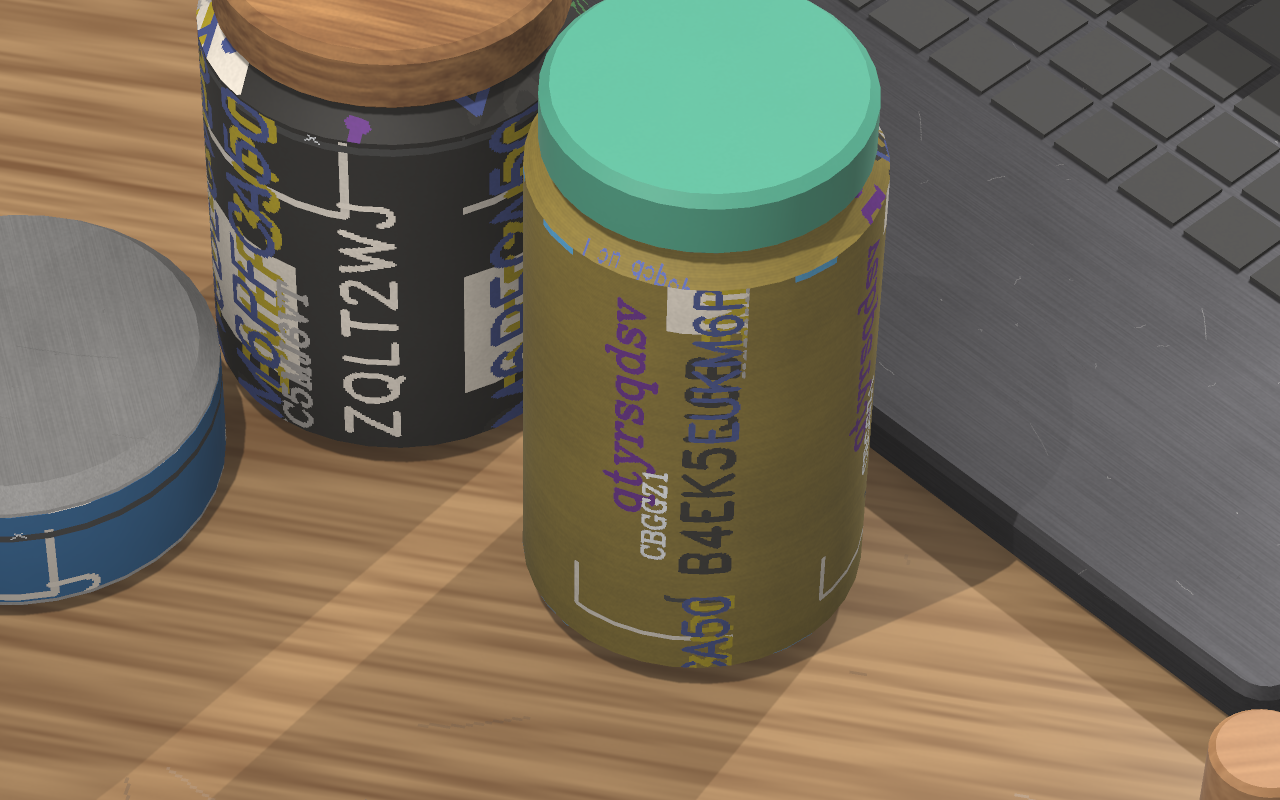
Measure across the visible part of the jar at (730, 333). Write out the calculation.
Physical span ≈ 6.8 cm
Endpoints: (523, 333), (877, 333)
Apparent span = 877 - 523 = 354 px
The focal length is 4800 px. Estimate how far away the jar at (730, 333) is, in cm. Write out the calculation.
Distance = focal length × physical span / apparent span = 4800 × 6.8 / 354 = 92.2 cm
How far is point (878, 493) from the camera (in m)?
1.00
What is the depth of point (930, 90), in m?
1.06
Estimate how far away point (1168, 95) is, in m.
1.06
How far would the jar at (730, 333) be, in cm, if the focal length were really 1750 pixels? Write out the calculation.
Distance = focal length × physical span / apparent span = 1750 × 6.8 / 354 = 33.6 cm
